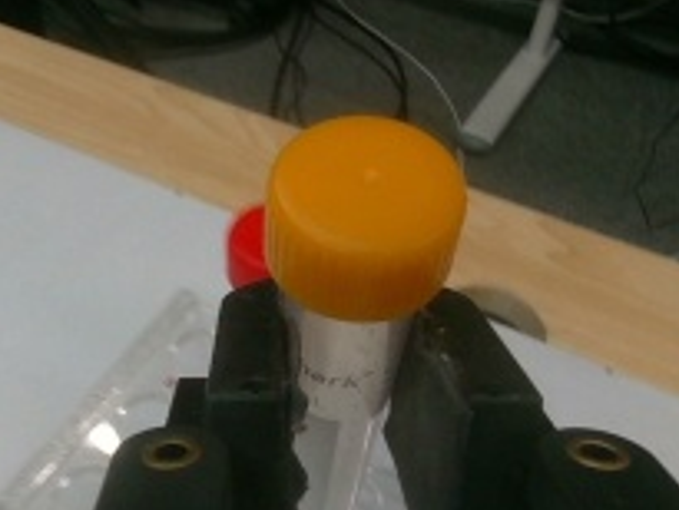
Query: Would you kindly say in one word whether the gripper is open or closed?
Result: Closed
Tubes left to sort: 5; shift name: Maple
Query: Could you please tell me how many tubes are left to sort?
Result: There are 5 tubes left to sort.
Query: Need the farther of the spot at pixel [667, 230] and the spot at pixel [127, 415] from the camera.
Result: spot at pixel [667, 230]
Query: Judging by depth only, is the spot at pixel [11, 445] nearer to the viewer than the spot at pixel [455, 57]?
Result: yes
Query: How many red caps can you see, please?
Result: There is one red cap in view.
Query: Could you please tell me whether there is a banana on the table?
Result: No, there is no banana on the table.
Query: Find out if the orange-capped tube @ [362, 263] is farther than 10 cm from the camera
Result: no
